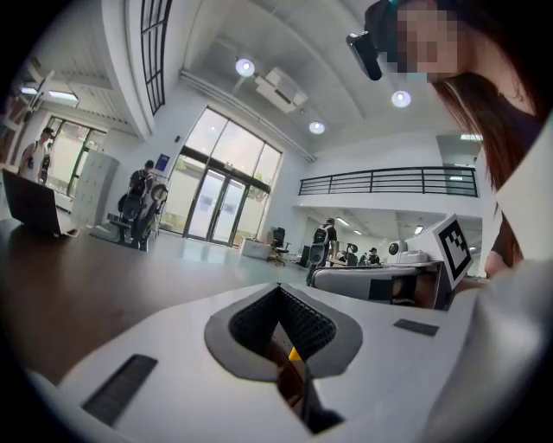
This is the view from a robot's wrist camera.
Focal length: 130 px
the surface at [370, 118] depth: 3.6m
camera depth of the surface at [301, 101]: 3.2m
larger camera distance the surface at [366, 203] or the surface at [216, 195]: the surface at [216, 195]
